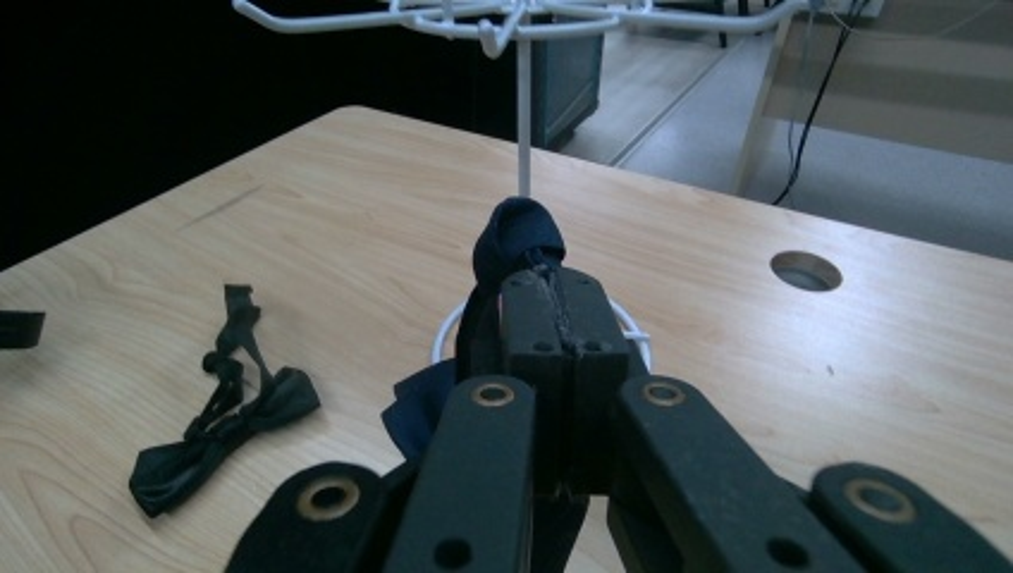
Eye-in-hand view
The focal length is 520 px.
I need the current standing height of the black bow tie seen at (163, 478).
38 mm

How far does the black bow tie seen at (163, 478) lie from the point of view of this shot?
262 mm

